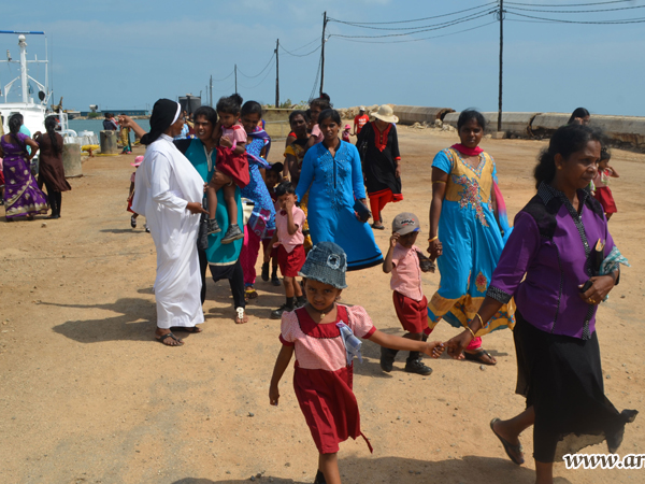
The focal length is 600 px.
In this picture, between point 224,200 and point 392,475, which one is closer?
point 392,475

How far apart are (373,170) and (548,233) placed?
23.5 feet

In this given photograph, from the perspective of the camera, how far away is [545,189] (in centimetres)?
286

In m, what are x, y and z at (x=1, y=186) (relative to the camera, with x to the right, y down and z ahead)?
(-7.23, -1.25, 13.72)

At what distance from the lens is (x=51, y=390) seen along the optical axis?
4446mm

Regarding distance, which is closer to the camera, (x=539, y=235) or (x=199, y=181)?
(x=539, y=235)

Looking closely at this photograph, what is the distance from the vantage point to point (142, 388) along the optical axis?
4.46 meters

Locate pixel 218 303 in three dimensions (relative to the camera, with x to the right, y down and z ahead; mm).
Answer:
(-1121, 669, 6539)

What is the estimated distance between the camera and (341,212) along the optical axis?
579 cm

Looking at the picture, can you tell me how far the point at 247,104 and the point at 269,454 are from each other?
3974mm

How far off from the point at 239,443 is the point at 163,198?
219 cm

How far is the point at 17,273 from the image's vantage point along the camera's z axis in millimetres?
7655

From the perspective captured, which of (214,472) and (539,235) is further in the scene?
(214,472)

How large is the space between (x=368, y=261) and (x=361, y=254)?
98 mm

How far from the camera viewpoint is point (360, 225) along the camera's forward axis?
583 cm

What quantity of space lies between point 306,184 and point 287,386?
85.5 inches

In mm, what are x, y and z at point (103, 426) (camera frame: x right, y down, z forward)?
(-1421, 1198, 3941)

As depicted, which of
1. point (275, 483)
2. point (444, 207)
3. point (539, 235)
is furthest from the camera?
point (444, 207)

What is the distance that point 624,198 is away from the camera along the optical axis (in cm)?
1282

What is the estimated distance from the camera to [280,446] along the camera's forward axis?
3.68m

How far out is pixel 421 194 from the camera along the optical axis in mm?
13700

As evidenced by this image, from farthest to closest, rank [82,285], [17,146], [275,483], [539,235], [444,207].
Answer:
[17,146]
[82,285]
[444,207]
[275,483]
[539,235]

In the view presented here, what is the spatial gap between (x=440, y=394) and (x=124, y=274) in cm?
469
